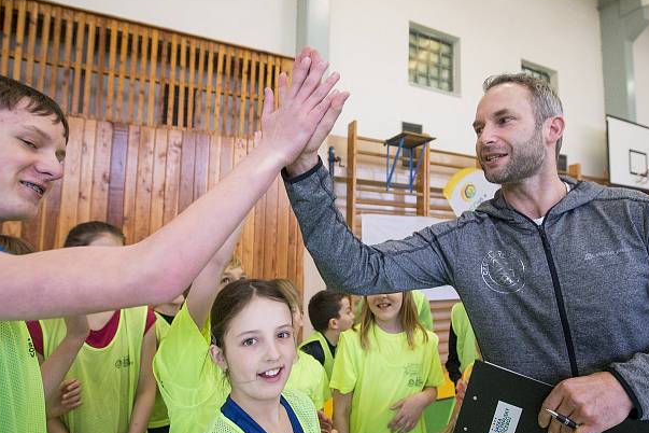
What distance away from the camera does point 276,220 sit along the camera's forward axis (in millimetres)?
4595

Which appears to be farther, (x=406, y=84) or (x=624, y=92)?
(x=624, y=92)

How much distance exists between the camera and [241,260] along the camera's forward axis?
14.5 ft

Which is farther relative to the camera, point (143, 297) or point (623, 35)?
point (623, 35)

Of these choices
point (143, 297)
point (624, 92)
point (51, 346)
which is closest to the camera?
point (143, 297)

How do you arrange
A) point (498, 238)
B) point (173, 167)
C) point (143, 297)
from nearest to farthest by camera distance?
point (143, 297) < point (498, 238) < point (173, 167)

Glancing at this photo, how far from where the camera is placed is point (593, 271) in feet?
3.64

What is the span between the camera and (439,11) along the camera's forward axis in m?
6.13

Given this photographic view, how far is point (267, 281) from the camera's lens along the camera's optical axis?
5.26 feet

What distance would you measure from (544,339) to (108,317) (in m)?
1.74

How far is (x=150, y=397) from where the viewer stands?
1894mm

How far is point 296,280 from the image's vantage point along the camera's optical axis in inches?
181

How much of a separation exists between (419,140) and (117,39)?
131 inches

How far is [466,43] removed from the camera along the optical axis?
630cm

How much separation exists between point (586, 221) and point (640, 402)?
51 centimetres

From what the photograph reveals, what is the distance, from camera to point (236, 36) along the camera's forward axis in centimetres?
489

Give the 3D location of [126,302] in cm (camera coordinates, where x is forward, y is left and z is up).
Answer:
(73, 32, -14)

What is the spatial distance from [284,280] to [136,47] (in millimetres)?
3086

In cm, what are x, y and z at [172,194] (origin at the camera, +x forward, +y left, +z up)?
(434, 147, 21)

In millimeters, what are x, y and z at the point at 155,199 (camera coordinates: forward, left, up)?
(4268, 1609, 155)

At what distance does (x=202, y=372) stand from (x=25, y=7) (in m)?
4.05

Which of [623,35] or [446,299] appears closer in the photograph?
[446,299]

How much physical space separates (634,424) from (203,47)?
4713mm
